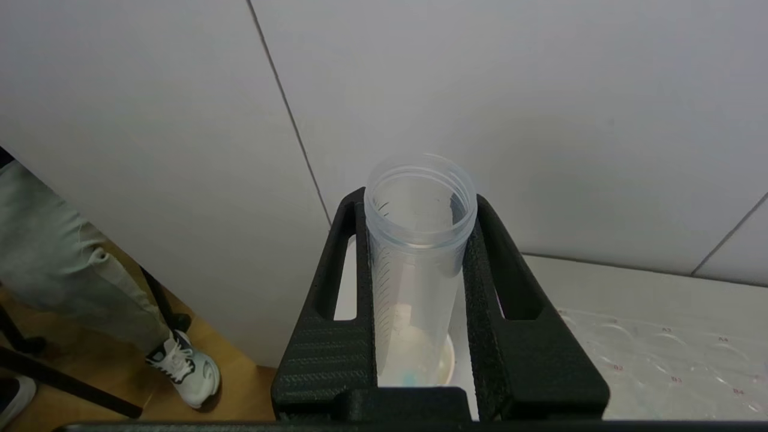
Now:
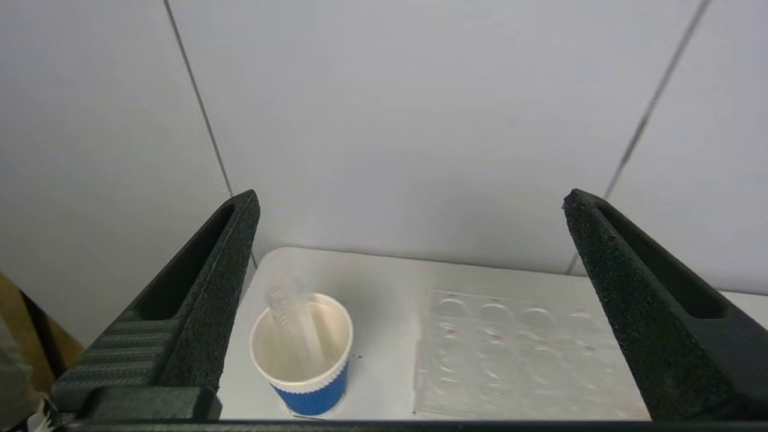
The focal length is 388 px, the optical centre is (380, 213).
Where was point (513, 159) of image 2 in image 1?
[649, 152]
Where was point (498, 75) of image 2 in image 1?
[648, 54]
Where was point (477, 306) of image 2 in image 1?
[592, 327]
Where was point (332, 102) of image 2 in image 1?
[428, 91]
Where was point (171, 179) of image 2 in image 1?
[255, 168]
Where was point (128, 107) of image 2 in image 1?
[210, 100]
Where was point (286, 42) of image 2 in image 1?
[377, 26]
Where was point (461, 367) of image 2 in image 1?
hidden
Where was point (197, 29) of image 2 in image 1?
[278, 16]
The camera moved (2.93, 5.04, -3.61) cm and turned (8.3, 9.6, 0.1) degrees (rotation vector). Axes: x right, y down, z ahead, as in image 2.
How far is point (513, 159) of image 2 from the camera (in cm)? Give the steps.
Same point in image 1: (649, 152)
Lens distortion: small
With the camera's turn undone = (649, 152) rotated by (-8.3, -9.6, -0.1) degrees = (560, 211)
Shift in y = 211 - 159 = 52 px
Pixels from centre = 211 - 213 = -2 px
Depth = (focal length · move down - pixels from centre · move ahead) / shift = (388 · 5.04 - (-2) · (-3.61)) / 52 = (1955.52 - 7.22) / 52 = 1948.3 / 52 = 37.5 cm
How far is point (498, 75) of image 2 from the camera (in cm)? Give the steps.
Same point in image 1: (648, 54)
Lens distortion: small
With the camera's turn undone = (648, 54) rotated by (-8.3, -9.6, -0.1) degrees = (552, 127)
Shift in x = 552 - 498 = 54 px
Pixels from centre = 552 - 380 = 172 px
Depth = (focal length · move right - pixels from centre · move ahead) / shift = (388 · 2.93 - 172 · (-3.61)) / 54 = (1136.84 - (-620.92)) / 54 = 1757.76 / 54 = 32.6 cm
